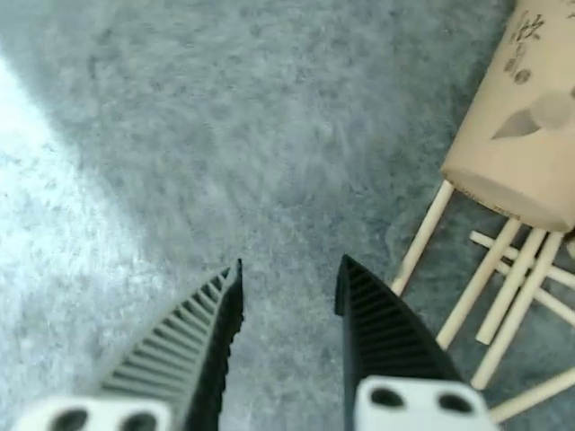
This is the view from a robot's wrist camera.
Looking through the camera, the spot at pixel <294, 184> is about 19 centimetres away.
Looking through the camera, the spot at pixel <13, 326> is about 19 centimetres away.
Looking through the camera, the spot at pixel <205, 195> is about 19 centimetres away.
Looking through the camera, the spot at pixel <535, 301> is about 18 centimetres away.
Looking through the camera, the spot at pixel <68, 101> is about 20 centimetres away.
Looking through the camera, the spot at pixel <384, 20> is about 19 centimetres away.
